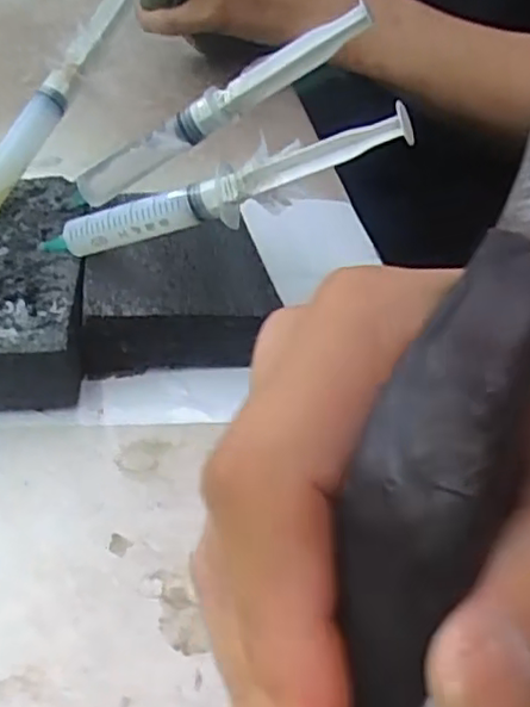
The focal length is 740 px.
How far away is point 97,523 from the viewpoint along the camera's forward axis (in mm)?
275

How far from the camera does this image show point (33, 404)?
30.9cm

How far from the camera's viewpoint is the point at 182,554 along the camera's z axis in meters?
0.27

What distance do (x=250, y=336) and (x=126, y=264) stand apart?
0.07 metres

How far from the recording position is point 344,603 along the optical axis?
12.5cm

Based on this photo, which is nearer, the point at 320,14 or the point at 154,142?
the point at 154,142

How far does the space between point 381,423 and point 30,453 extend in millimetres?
206

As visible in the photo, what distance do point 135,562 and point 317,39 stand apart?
0.22 m

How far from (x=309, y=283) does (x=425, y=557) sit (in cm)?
28.8

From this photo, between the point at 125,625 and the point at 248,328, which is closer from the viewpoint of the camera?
the point at 125,625

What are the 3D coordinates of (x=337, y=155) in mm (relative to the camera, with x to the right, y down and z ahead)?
(27, -75, 279)

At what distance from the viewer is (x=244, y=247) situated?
35.2 cm

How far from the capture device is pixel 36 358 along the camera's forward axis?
0.952 ft

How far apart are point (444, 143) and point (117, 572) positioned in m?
0.40

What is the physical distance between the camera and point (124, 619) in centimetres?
25.2

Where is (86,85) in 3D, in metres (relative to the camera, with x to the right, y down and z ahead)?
(-0.088, -0.132, 0.361)

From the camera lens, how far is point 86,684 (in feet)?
0.77

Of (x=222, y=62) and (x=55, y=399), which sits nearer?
(x=55, y=399)

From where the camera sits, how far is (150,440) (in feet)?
1.01

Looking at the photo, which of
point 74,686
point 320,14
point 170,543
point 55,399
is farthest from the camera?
point 320,14

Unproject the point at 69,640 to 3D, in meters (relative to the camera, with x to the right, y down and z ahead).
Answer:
(-0.064, 0.094, 0.245)

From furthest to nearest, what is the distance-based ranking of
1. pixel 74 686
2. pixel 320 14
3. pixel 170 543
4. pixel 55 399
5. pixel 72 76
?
pixel 320 14, pixel 72 76, pixel 55 399, pixel 170 543, pixel 74 686

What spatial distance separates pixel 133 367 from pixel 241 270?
6.6 centimetres
